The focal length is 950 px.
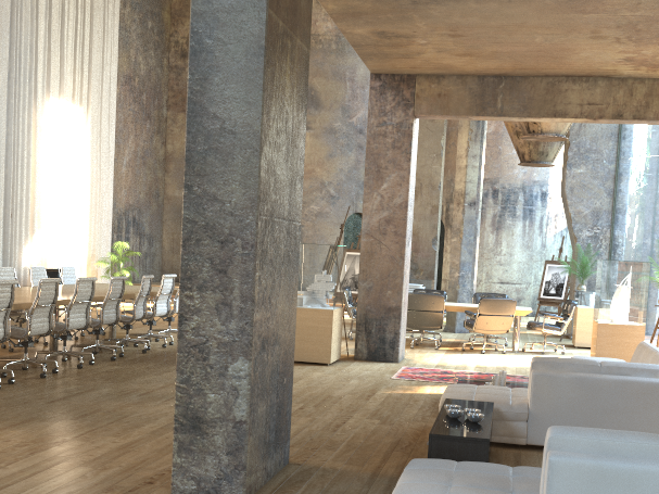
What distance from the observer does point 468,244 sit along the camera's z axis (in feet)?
61.8

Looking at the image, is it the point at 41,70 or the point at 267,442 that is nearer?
the point at 267,442

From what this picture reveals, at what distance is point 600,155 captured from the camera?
18690mm

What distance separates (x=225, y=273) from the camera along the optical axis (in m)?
5.36

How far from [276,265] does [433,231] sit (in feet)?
46.5

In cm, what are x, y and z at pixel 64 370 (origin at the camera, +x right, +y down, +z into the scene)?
(-291, 136, 1036)

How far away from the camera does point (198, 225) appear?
540 cm

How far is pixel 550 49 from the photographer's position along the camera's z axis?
11018mm

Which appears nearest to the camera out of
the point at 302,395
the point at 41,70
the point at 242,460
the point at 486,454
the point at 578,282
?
the point at 242,460

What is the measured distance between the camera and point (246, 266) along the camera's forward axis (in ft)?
17.5

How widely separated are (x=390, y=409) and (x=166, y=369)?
3.17 metres

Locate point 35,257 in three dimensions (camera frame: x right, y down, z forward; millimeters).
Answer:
(-6210, 235, 20124)

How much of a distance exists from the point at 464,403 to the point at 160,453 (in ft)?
7.52

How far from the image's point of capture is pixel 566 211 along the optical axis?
1952 cm

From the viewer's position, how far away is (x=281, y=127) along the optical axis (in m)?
5.77

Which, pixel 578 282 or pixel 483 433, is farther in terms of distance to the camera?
pixel 578 282

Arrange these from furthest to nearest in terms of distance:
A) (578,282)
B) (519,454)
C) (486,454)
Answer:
(578,282), (519,454), (486,454)

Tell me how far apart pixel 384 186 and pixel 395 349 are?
2.20 metres

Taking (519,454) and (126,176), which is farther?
(126,176)

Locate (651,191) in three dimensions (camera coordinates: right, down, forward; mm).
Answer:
(15016, -2534, 45092)

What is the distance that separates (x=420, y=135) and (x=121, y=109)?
28.7ft

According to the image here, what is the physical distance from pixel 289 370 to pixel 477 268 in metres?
17.7

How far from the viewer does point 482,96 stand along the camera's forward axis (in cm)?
1274
